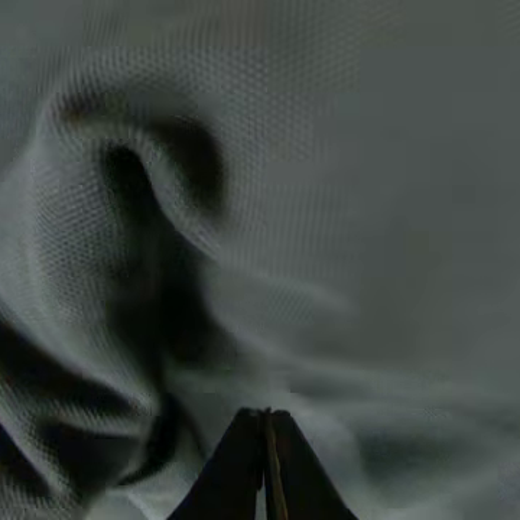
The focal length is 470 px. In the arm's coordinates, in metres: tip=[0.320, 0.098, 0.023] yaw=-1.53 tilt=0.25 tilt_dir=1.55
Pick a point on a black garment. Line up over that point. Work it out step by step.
Black garment: at (239, 217)
Spot straight below the gripper: (290, 350)
Error right in the image ≈ -0.012 m
Error up in the image ≈ 0.037 m
Image right, in the arm's axes = (cos(yaw), sin(yaw)) = (cos(-1.53), sin(-1.53)) = (0.041, -0.999)
Image up, in the arm's axes = (-sin(yaw), cos(yaw)) = (0.999, 0.041)
Move = error right · image right + error up · image up = -0.012 · (0.041, -0.999) + 0.037 · (0.999, 0.041) = (0.036, 0.014) m
New position = tip + move = (0.320, 0.098) + (0.036, 0.014) = (0.356, 0.112) m
Distance to move = √(0.036² + 0.014²) = 0.039 m
Lined up already (within 0.02 m)? 0.039 ≥ 0.02, so no
